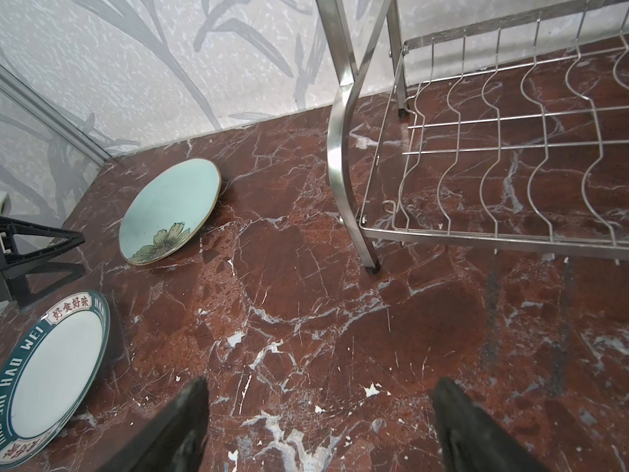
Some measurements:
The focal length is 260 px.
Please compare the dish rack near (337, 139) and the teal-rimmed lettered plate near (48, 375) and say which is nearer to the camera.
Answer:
The dish rack.
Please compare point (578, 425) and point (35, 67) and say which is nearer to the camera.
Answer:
Point (578, 425).
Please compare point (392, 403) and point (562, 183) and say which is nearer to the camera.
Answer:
Point (392, 403).
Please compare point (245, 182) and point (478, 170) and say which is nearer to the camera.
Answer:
Point (478, 170).
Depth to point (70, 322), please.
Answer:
410 mm.
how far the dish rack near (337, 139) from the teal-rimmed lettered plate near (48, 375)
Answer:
497 mm.
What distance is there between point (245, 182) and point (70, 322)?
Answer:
333 mm.
